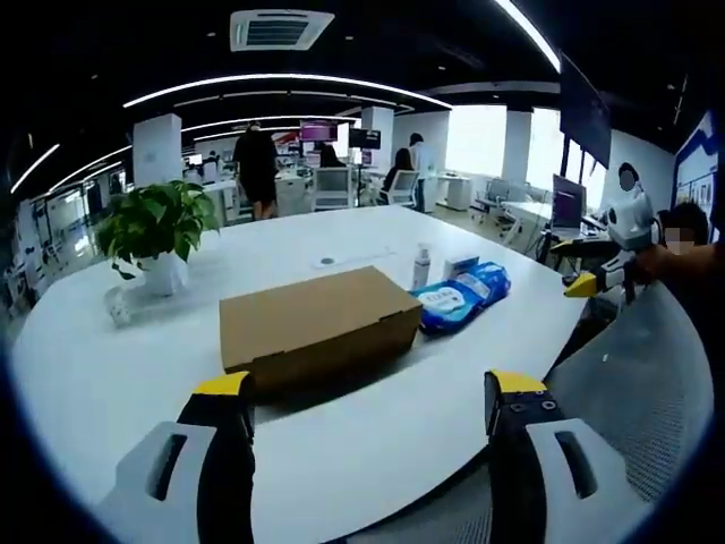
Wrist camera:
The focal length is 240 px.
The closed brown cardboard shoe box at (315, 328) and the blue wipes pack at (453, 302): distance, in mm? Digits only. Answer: 298
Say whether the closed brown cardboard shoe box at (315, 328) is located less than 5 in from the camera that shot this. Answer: nope
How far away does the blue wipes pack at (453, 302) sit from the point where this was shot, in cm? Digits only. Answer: 47.4
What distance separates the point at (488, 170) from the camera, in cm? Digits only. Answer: 470.5
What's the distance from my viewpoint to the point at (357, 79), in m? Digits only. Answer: 3.715
